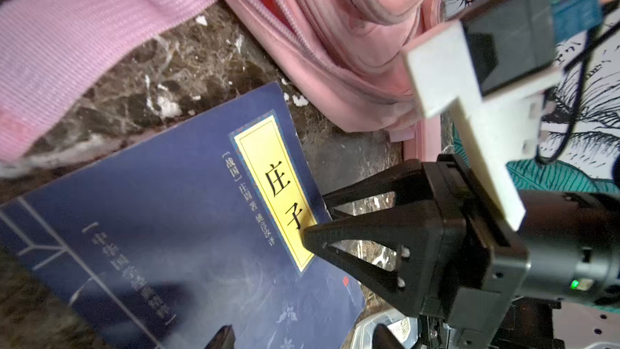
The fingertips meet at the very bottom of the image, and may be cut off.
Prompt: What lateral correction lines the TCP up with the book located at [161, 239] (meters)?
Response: Best guess: 0.058m left.

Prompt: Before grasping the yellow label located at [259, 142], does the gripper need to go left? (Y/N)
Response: Y

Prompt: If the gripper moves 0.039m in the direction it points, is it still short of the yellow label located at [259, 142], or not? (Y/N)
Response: Y

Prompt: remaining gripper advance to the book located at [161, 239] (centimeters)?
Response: 2.3cm ahead.

